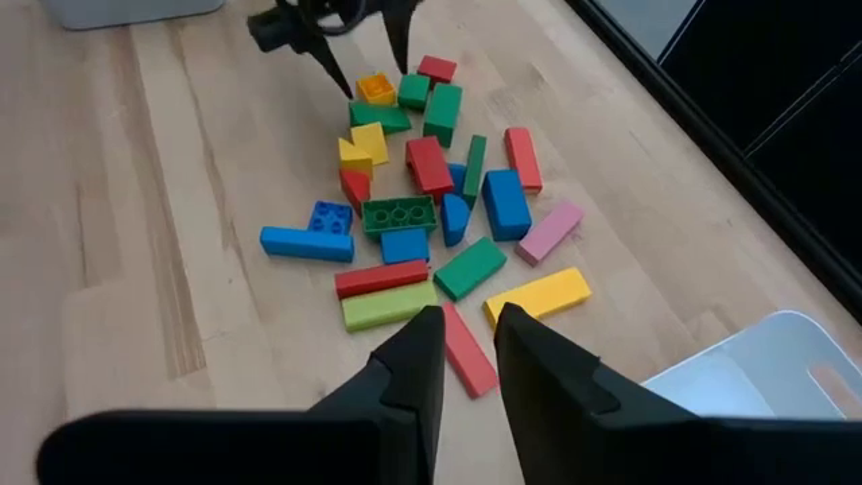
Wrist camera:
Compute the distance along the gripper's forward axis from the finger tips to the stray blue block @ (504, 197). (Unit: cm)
29 cm.

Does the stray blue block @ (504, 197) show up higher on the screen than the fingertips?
Yes.

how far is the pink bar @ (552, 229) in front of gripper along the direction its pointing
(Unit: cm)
28 cm.

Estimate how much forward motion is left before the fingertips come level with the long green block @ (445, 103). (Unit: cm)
37 cm.

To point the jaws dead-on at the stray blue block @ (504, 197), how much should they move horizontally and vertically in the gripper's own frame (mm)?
53 mm to the right; 43 mm down.

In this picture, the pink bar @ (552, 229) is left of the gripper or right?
Right.

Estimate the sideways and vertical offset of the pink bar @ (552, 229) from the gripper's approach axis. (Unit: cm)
10 cm to the right; 7 cm down.

